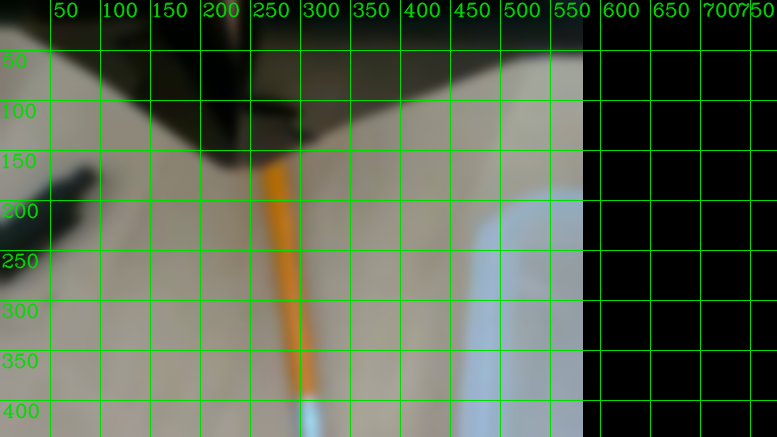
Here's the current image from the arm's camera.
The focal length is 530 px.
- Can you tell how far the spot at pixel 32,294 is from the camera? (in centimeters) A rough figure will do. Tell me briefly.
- 17cm from the camera.
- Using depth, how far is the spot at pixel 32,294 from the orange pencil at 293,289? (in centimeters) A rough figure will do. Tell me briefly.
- roughly 8cm
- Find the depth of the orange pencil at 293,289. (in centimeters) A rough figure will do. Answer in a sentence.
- Its depth is about 17cm.
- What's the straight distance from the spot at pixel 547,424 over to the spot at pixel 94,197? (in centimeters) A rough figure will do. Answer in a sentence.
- That's roughly 17cm.
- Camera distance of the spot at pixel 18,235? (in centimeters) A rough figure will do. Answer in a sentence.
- I'd say 16cm.
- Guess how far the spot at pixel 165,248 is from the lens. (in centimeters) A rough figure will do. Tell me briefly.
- About 17cm.
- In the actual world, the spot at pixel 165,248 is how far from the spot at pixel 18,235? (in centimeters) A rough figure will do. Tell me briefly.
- Approximately 4cm.
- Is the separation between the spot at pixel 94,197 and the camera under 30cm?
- Yes.
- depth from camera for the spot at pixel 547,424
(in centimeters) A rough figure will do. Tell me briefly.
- Roughly 18cm.
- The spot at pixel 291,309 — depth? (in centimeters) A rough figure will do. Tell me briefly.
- Around 17cm.
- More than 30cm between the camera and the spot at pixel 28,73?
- No.
